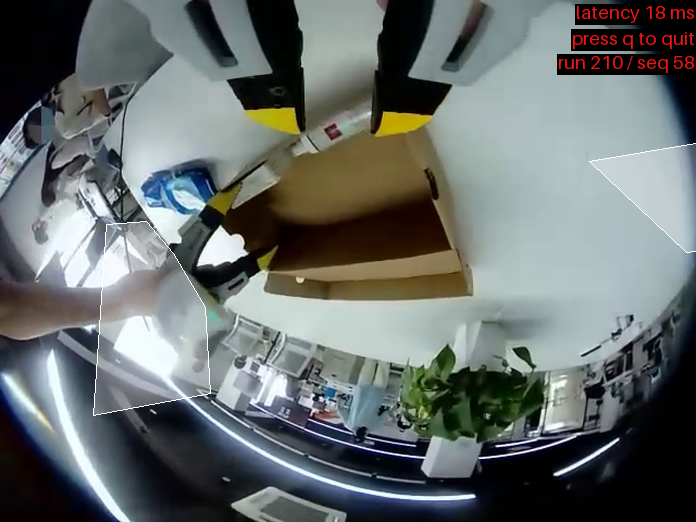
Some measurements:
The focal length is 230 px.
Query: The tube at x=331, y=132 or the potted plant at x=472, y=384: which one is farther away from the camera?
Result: The potted plant.
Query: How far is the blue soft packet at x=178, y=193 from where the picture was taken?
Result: Around 37.7 centimeters.
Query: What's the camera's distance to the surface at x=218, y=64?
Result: Around 4.9 centimeters.
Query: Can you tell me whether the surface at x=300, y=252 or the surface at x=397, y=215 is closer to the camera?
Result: The surface at x=397, y=215.
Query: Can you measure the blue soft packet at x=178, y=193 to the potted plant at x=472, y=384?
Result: Around 69.7 centimeters.
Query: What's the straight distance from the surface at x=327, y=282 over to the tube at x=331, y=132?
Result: Around 32.7 centimeters.
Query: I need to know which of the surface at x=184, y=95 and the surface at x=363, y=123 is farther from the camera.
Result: The surface at x=184, y=95.
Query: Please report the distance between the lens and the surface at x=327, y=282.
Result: Around 47.5 centimeters.
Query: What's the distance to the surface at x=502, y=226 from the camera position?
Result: Around 25.5 centimeters.
